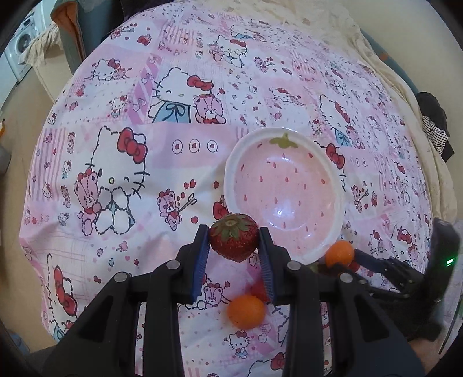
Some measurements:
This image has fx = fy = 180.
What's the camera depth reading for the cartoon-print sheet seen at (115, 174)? 17.3 centimeters
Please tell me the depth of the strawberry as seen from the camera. 10.3 centimeters
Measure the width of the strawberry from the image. 3.1 centimeters
